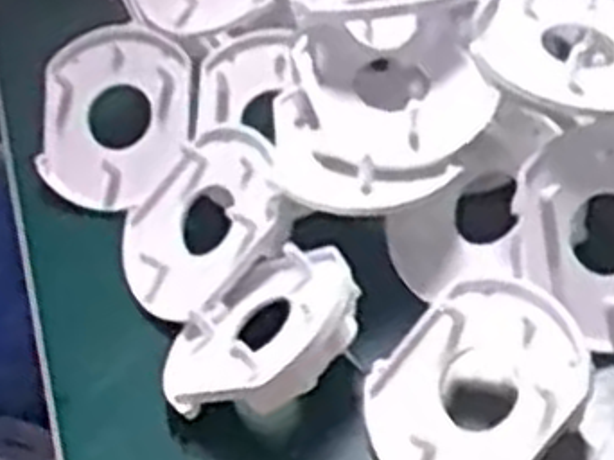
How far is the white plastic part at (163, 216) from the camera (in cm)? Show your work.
Edges: (123, 272), (271, 146)
True span ≈ 6.7 cm
Span in the image = √((271 - 123)² + (272 - 146)²) = 194 px
Focal length ≈ 1260 px
Distance = focal length · true span / span in the image = 1260 · 6.7 / 194 = 43.5 cm
